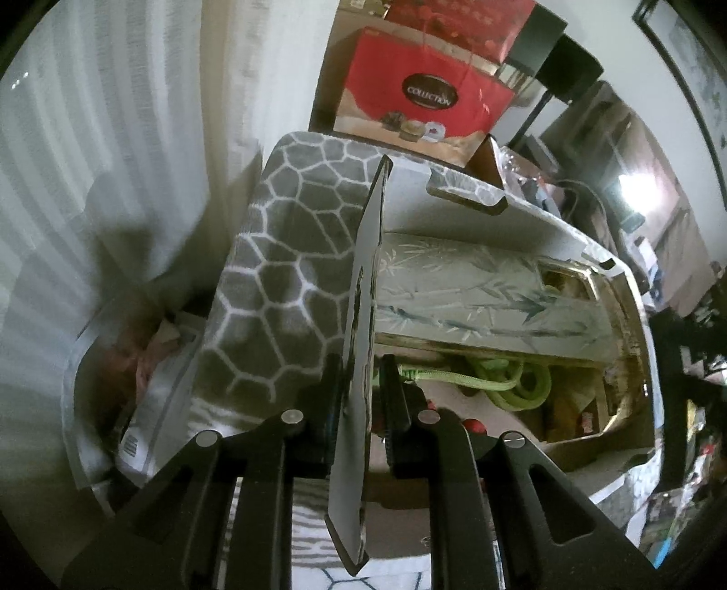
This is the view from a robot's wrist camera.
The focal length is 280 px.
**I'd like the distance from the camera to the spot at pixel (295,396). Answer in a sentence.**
The depth is 132 millimetres.

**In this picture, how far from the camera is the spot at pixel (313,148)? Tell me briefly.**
Close to 213 millimetres.

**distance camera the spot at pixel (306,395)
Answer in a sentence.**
The depth is 90 millimetres.

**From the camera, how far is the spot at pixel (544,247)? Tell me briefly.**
Depth: 168 millimetres.

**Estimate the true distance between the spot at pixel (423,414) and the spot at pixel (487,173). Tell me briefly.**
Around 667 millimetres, point to point.

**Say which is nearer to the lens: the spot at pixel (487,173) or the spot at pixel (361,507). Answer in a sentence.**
The spot at pixel (361,507) is closest.

